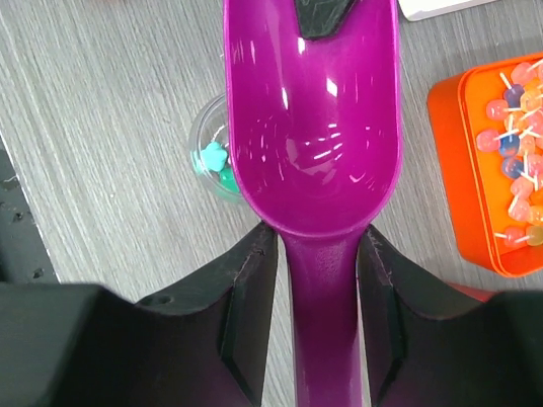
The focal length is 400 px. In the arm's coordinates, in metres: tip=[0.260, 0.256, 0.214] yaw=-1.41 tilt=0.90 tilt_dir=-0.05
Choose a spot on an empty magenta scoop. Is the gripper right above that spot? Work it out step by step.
Empty magenta scoop: at (313, 126)
Where the gripper would land: (316, 233)
Gap right in the picture: about 0.000 m
Gap up in the picture: about 0.040 m
Picture right, in the arm's axes = (cos(yaw), sin(yaw)) = (cos(-1.41), sin(-1.41)) = (0.160, -0.987)
Picture up, in the arm's axes = (-sin(yaw), cos(yaw)) = (0.987, 0.160)
Move = gap right * picture right + gap up * picture up = 0.000 * (0.160, -0.987) + 0.040 * (0.987, 0.160) = (0.039, 0.006) m
New position = tip + move = (0.260, 0.256) + (0.039, 0.006) = (0.299, 0.262) m
Length of the move = sqrt(0.039^2 + 0.006^2) = 0.039 m
Lined up (within 0.02 m)? 0.039 >= 0.02, so no
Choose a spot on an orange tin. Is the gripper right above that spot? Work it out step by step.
Orange tin: at (451, 176)
Where the gripper would land: (316, 233)
Gap right in the picture: about 0.172 m
Gap up in the picture: about 0.026 m
Picture right, in the arm's axes = (cos(yaw), sin(yaw)) = (cos(-1.41), sin(-1.41)) = (0.160, -0.987)
Picture up, in the arm's axes = (-sin(yaw), cos(yaw)) = (0.987, 0.160)
Move = gap right * picture right + gap up * picture up = 0.172 * (0.160, -0.987) + 0.026 * (0.987, 0.160) = (0.053, -0.166) m
New position = tip + move = (0.260, 0.256) + (0.053, -0.166) = (0.313, 0.090) m
Length of the move = sqrt(0.053^2 + (-0.166)^2) = 0.174 m
Lined up (within 0.02 m)? 0.174 >= 0.02, so no
